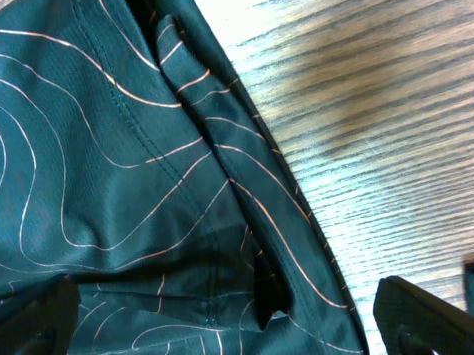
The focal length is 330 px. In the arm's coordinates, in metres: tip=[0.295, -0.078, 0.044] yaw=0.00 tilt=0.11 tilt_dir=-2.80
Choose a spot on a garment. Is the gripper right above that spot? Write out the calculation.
Garment: pixel (99, 171)
Spot straight below the gripper: (239, 201)
Offset right in the image ≈ -0.062 m
Offset up in the image ≈ 0.010 m
Image right, in the arm's axes = (cos(yaw), sin(yaw)) = (cos(0.00), sin(0.00)) = (1.000, 0.000)
Image up, in the arm's axes = (-sin(yaw), cos(yaw)) = (0.000, 1.000)
Move = offset right × image right + offset up × image up = -0.062 × (1.000, 0.000) + 0.010 × (0.000, 1.000) = (-0.062, 0.010) m
Target = tip + move = (0.295, -0.078) + (-0.062, 0.010) = (0.233, -0.068) m
Distance to move = √((-0.062)² + 0.010²) = 0.063 m
Lined up (within 0.02 m)? 0.063 ≥ 0.02, so no
